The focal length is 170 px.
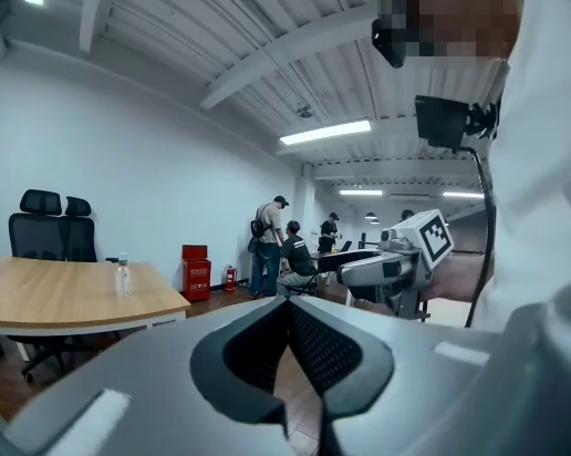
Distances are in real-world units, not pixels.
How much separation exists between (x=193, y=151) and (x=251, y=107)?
0.937 metres

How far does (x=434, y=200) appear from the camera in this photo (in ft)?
11.121

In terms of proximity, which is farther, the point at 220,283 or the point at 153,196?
the point at 220,283

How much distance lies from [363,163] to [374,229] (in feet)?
6.256

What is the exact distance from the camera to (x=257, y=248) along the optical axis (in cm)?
214.1

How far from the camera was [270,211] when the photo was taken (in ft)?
6.670

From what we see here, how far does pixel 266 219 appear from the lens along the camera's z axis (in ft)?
6.677

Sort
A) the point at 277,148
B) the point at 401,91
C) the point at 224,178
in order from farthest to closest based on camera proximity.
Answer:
the point at 277,148
the point at 224,178
the point at 401,91

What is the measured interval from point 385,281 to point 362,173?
10.945 ft

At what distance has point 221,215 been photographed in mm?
2068

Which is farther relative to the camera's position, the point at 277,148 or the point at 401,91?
the point at 277,148

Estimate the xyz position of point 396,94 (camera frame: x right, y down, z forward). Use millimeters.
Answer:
(1132, -1359, 1210)

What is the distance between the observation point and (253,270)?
2.203m

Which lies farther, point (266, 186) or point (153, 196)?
point (266, 186)

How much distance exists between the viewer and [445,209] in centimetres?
328.5

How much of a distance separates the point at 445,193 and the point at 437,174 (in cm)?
136.6

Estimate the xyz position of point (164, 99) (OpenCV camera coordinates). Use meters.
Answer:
(-1.245, -1.279, 1.211)

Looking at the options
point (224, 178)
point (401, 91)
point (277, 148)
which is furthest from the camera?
point (277, 148)

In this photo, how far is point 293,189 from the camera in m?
3.290

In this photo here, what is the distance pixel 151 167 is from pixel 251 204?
1.407 metres

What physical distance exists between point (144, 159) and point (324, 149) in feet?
8.835

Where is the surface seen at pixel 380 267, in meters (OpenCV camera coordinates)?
(0.122, 0.053, 0.197)

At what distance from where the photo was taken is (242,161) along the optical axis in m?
2.193
